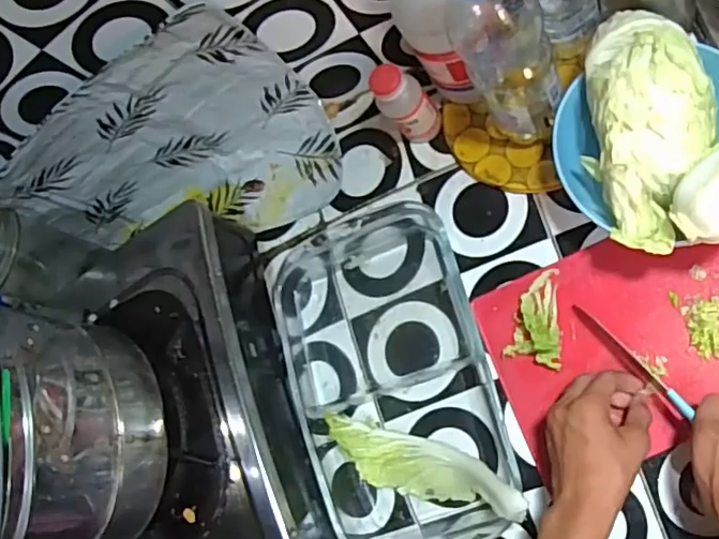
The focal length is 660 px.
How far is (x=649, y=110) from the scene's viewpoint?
419 mm

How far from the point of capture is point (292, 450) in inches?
22.05

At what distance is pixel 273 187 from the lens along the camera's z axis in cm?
67.6

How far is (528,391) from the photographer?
0.526 meters

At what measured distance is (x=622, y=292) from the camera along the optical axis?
0.509 m

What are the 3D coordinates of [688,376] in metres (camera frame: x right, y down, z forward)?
(0.261, 0.085, 0.474)

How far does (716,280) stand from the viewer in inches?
18.57

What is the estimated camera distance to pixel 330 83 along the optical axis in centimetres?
62.6

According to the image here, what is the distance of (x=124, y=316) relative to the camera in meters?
0.599

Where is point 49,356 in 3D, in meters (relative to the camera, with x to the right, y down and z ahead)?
(-0.210, 0.046, 0.399)

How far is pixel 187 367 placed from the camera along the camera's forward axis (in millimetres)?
536
